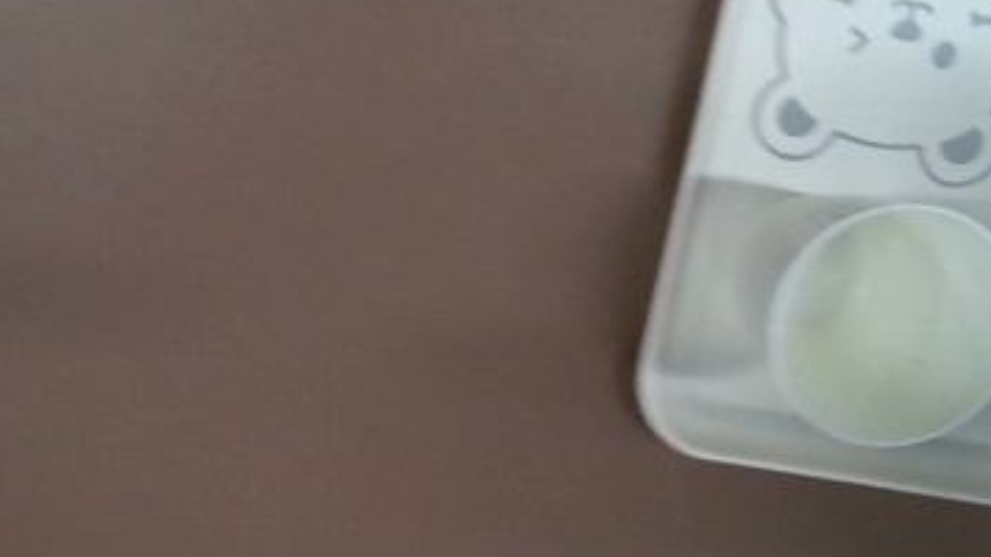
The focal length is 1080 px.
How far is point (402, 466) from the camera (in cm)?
43.1
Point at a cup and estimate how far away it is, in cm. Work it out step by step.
Pixel: (933, 346)
Endpoints: (896, 207), (896, 444)
Size in pixels = 444 - 207 = 237 px
Physical size: about 7.6 cm
Distance from the camera = focal length * physical size / size in pixels = 1080 * 7.6 / 237 = 34.6 cm
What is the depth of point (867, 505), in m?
0.427
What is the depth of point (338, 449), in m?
0.430
